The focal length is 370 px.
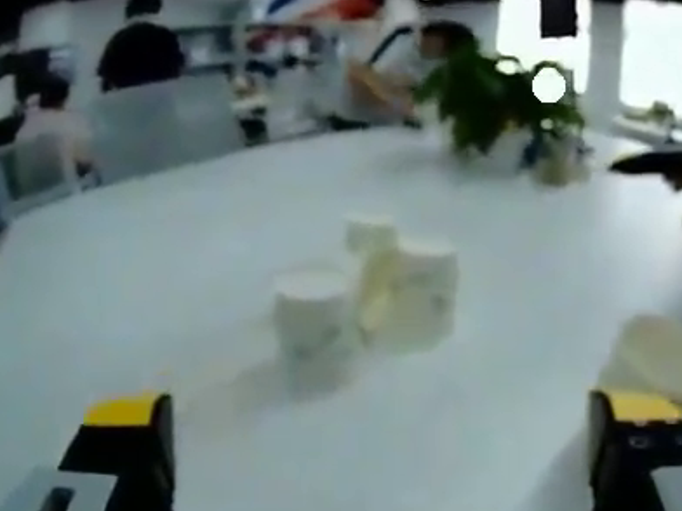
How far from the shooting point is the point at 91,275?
1.433 feet

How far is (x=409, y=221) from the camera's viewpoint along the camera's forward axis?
551 millimetres

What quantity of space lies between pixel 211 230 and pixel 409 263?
0.369 metres

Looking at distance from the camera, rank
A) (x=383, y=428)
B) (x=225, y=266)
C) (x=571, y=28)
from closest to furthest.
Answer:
(x=383, y=428)
(x=225, y=266)
(x=571, y=28)

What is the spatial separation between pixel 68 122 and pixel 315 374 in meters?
2.159

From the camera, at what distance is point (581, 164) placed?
70.7 cm

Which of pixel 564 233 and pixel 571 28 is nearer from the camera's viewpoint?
pixel 564 233

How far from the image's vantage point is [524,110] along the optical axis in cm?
67.6

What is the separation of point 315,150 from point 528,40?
5431 millimetres

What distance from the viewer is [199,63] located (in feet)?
13.642

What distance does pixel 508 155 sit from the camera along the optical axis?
75.1 centimetres

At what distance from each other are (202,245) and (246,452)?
1.126 feet

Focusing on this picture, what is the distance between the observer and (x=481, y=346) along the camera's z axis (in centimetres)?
30.3

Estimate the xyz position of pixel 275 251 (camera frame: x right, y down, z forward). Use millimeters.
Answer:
(-86, -5, 482)

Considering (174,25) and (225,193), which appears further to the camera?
(174,25)

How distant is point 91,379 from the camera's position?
0.271 metres

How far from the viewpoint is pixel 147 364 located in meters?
0.296

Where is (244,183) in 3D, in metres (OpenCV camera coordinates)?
(-0.208, -0.152, 0.764)

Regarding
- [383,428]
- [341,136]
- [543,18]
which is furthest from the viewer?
[543,18]

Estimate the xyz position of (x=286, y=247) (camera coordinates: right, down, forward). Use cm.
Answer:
(-7.3, -1.0, 48.9)

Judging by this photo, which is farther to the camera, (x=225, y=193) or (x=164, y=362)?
(x=225, y=193)

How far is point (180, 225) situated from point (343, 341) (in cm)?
43.3

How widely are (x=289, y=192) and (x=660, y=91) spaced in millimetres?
5242
